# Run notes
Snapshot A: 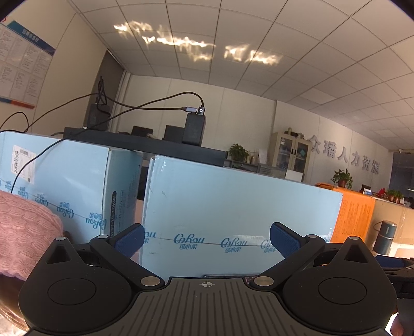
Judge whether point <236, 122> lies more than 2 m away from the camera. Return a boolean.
true
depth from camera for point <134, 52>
I'd estimate 2.7 m.
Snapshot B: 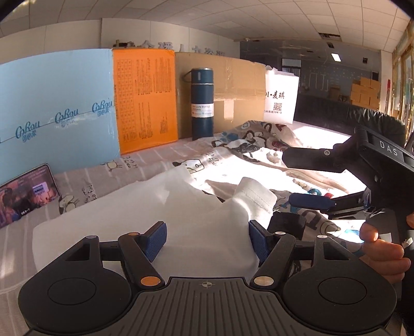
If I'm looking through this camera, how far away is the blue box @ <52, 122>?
Looks like 0.3 m.
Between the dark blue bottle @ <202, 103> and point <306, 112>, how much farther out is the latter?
1.1 m behind.
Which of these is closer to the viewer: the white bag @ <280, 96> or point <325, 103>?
The white bag @ <280, 96> is the nearer one.
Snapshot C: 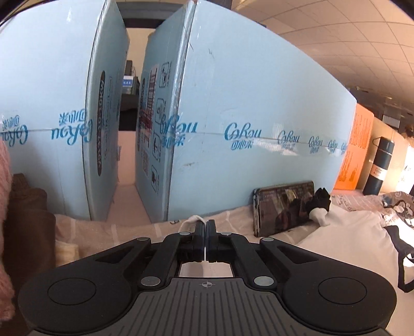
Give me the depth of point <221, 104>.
Roughly 0.2 m.
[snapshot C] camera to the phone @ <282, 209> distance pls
0.3 m from the camera.
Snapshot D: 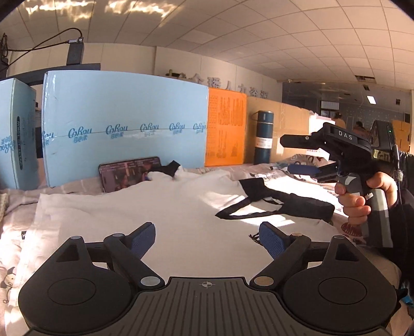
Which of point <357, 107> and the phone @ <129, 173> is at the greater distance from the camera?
Point <357, 107>, it's more distant.
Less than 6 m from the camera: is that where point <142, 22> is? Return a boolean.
true
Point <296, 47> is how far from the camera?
Maybe 2.8 m.
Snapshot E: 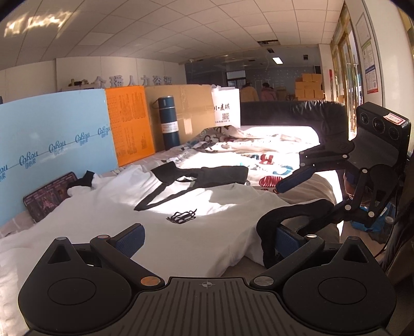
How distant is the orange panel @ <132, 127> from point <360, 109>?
approx 0.7 m
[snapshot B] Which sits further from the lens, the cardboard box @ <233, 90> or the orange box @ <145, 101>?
It would be the cardboard box.
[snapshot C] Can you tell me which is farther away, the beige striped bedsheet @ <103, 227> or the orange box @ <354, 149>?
The orange box sits farther back.
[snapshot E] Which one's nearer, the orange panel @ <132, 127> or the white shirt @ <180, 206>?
The white shirt, it seems.
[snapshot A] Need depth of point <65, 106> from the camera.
Close to 2.1 m.
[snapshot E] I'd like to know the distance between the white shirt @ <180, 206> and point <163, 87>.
approx 0.6 m
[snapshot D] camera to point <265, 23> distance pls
Somewhere near 2.2 m.
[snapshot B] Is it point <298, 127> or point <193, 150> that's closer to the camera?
The nearer one is point <193, 150>.
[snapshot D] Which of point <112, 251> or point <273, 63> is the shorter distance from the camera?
Point <112, 251>, it seems.
